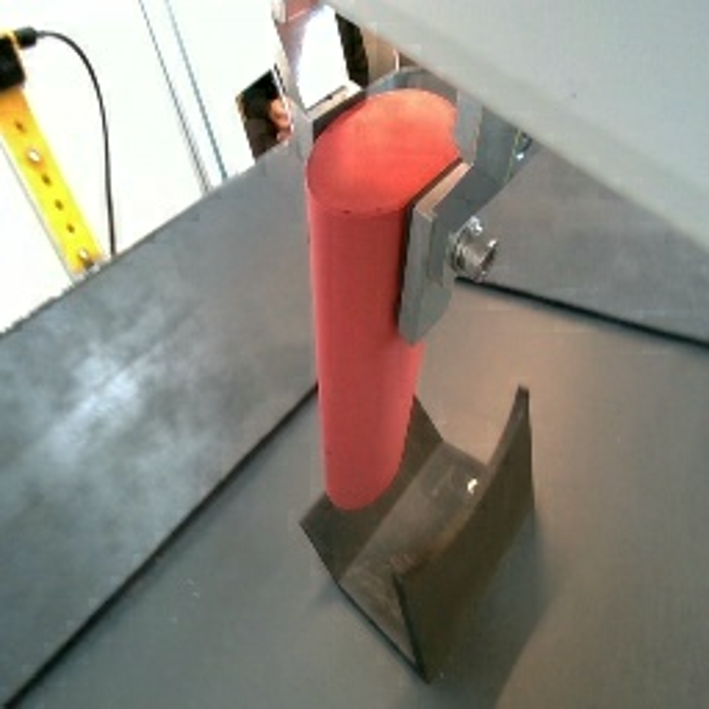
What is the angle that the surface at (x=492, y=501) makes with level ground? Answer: 90°.
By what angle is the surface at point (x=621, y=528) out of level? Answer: 0°.
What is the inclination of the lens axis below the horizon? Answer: 32°.
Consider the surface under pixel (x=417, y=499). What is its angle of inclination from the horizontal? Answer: 1°.
